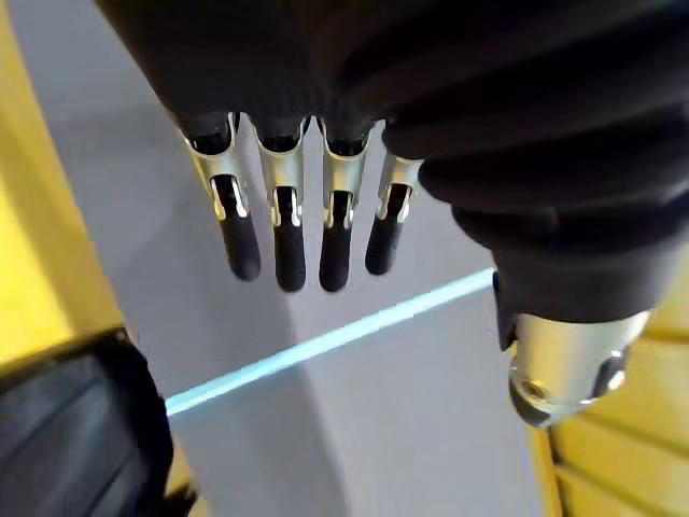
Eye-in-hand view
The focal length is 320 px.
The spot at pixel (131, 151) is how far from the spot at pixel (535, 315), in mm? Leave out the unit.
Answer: 603
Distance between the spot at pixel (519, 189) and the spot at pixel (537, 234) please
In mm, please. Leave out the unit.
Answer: 19
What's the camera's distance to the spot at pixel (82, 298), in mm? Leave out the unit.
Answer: 197
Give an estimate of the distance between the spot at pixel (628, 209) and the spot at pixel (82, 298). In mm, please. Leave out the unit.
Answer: 254
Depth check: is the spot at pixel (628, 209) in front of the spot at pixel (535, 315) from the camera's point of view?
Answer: Yes.
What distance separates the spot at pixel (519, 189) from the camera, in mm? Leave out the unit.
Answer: 68
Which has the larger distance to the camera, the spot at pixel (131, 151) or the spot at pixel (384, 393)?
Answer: spot at pixel (384, 393)
